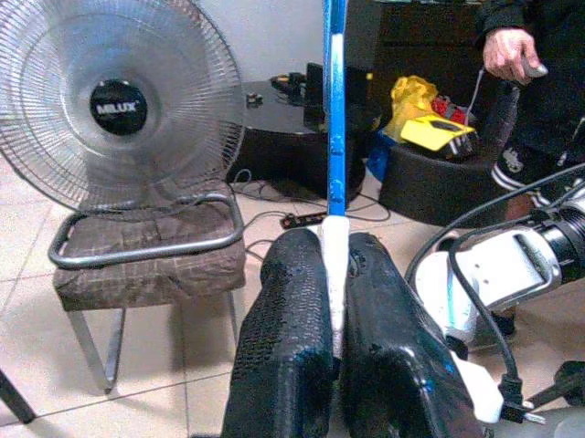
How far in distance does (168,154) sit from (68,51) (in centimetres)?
24.8

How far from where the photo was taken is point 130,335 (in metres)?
1.103

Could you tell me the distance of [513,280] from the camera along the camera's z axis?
0.295m

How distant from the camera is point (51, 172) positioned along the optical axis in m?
0.715

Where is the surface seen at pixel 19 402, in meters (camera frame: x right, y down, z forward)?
(-0.638, 0.417, 0.853)

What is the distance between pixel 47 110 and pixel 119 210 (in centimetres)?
26.3

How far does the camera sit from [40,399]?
3.075ft

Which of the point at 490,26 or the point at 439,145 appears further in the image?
the point at 439,145

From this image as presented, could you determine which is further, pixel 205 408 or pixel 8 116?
pixel 205 408

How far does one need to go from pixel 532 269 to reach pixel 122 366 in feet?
3.447

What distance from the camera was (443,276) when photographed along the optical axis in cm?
27.3

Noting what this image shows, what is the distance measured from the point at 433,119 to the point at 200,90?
1.153 m

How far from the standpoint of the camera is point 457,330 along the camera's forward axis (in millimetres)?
259

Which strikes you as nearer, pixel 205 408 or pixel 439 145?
pixel 205 408

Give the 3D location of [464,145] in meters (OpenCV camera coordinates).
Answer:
(0.665, -0.302, 1.452)

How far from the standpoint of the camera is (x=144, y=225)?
35.61 inches

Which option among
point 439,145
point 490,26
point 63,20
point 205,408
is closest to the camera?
point 63,20

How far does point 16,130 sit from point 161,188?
0.293 m

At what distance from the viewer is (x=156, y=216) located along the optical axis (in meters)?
0.891

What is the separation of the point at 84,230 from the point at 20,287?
0.576 m

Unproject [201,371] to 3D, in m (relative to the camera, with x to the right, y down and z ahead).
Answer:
(-0.264, 0.420, 1.033)

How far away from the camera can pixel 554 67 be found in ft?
2.515

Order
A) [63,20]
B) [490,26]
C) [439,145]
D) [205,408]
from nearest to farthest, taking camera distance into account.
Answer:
[63,20]
[490,26]
[205,408]
[439,145]
